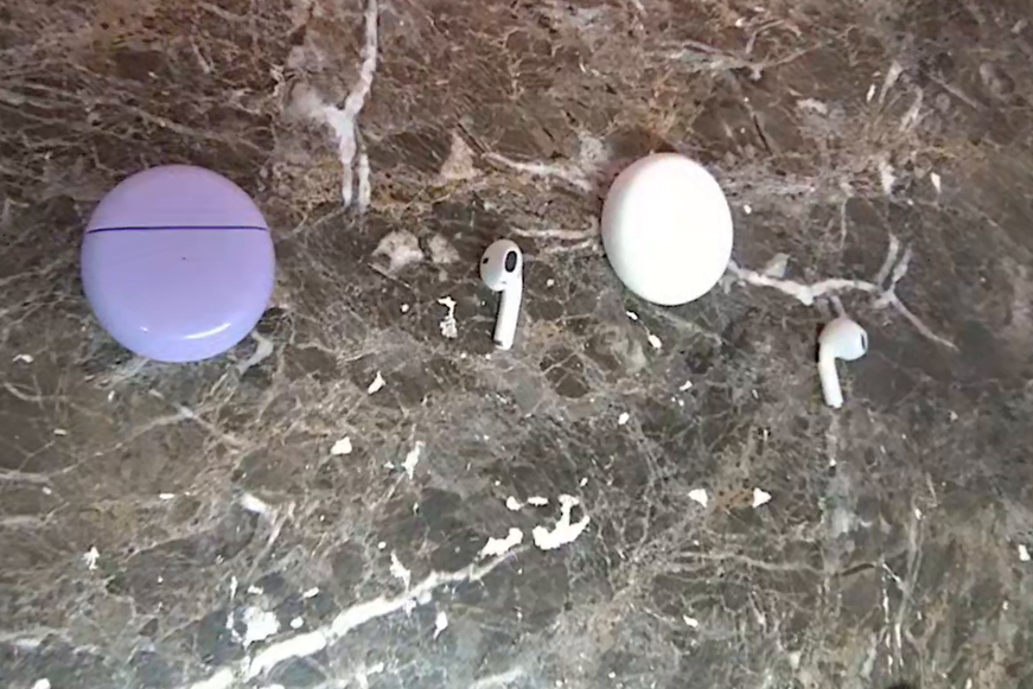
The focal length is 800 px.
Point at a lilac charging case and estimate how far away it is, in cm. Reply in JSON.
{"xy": [178, 262], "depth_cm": 21.0}
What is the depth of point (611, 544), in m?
0.274
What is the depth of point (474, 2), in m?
0.277
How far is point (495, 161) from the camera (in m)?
0.274
